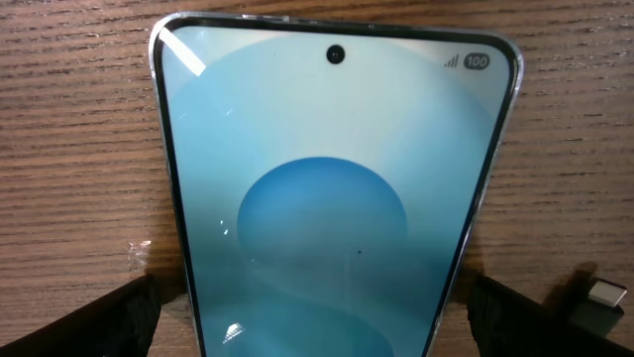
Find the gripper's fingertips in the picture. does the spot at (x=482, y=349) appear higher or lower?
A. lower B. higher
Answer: A.
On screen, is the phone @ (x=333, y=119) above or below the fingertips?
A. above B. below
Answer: A.
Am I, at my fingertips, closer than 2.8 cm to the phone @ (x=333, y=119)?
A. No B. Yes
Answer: A.
